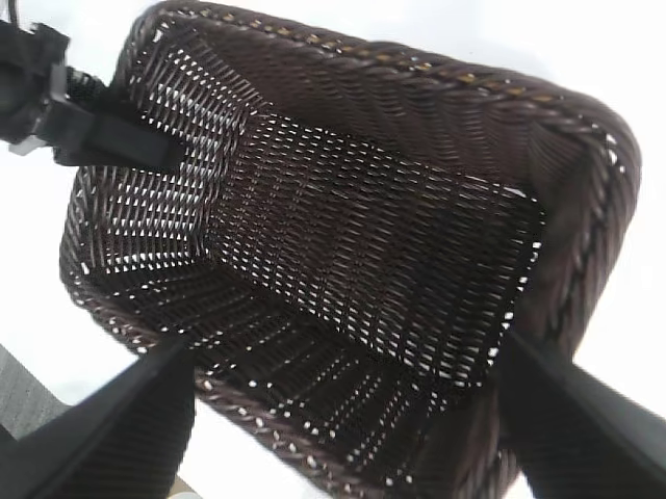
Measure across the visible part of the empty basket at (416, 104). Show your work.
Real size ≈ 19.4 cm
Edge pixels: (263, 444), (408, 47)
Size in the image = √((408 − 263)² + (444 − 47)²) = 423 px
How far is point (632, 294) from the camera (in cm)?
28.4
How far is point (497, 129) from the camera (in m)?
0.252
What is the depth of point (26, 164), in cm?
54.4
